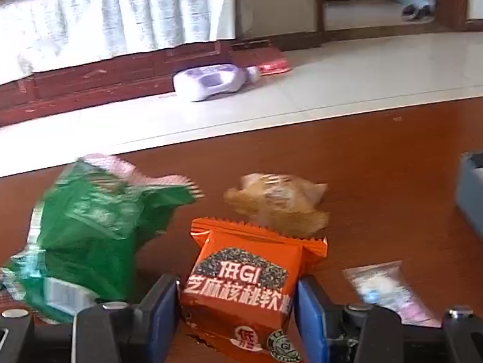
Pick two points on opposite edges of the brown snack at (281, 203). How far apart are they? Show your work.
Real span ~ 6.8 cm
Edges: (229, 189), (328, 216)
Span in pixels = sqrt((328 - 229)**2 + (216 - 189)**2) = 103 px
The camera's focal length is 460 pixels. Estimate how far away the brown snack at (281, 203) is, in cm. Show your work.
Depth = focal length * real span / span in pixels = 460 * 6.8 / 103 = 30.4 cm
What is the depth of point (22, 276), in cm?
24.5
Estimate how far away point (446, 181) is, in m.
0.362
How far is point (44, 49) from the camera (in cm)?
164.8
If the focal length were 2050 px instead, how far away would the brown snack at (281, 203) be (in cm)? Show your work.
Depth = focal length * real span / span in pixels = 2050 * 6.8 / 103 = 135.3 cm
